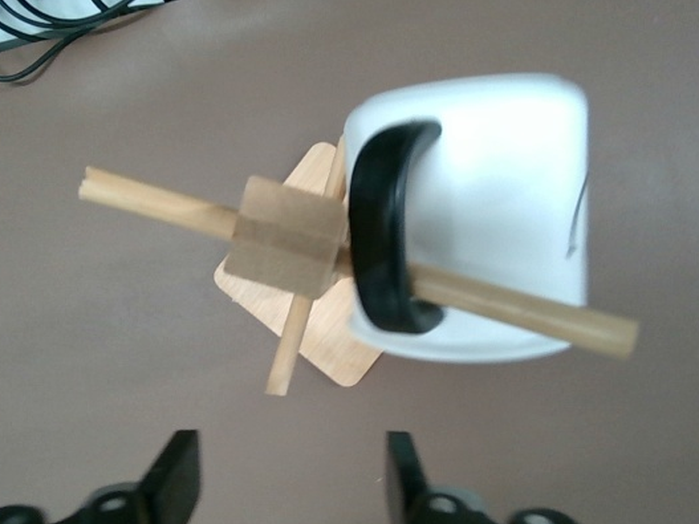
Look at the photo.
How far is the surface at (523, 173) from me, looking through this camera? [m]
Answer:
0.171 m
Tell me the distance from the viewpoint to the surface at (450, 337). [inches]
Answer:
6.6 in
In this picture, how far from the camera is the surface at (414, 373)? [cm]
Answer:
45.9 cm
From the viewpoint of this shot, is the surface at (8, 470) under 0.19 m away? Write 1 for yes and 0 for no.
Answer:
0
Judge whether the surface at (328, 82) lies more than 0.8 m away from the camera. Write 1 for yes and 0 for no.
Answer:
0
